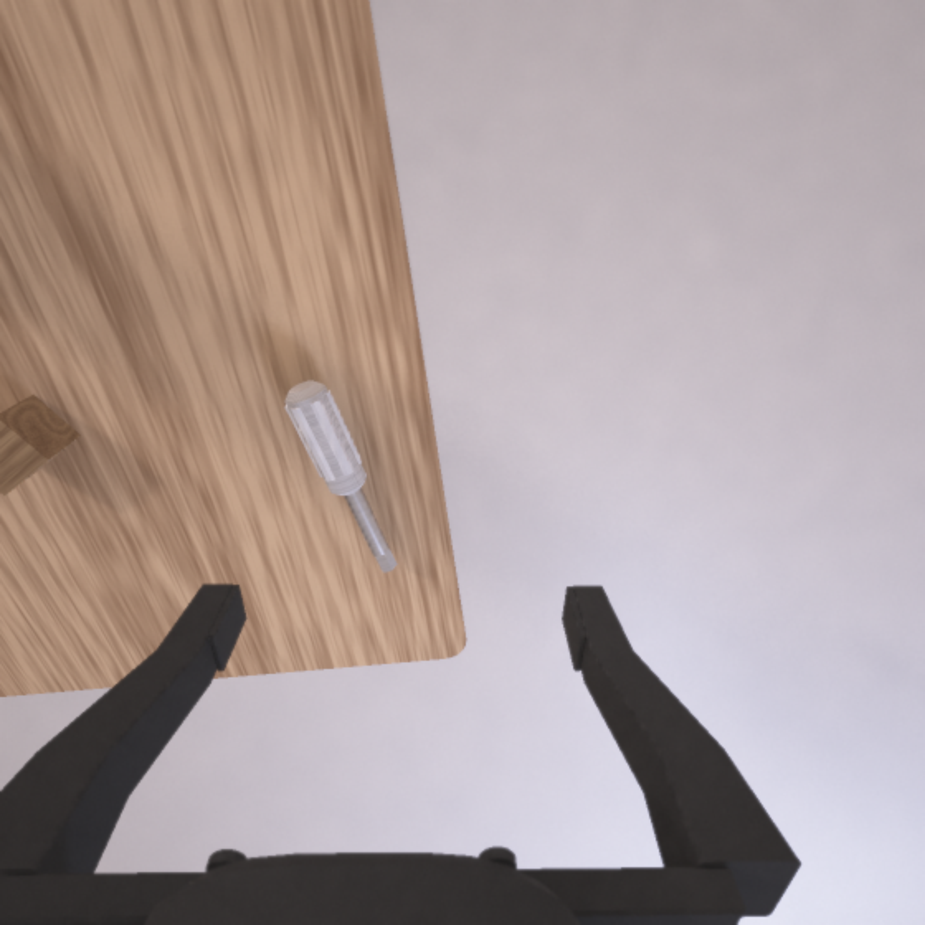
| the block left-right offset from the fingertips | left 6 inches |
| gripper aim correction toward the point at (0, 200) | left 5 inches; up 3 inches |
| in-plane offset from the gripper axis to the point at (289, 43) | left 1 inch; up 5 inches |
